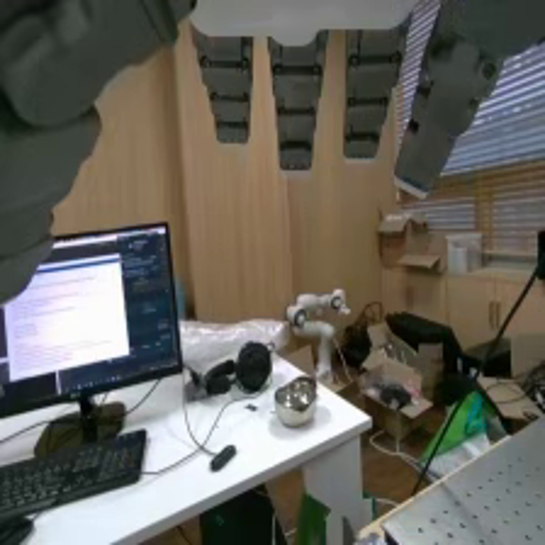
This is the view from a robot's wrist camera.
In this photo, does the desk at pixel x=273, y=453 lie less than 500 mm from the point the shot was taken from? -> No.
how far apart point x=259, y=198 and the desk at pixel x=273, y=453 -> approx 207.3 cm
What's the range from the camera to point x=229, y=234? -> Looks like 257.9 cm.
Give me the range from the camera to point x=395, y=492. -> Its depth is about 169.5 cm.
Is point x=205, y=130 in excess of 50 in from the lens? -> Yes.
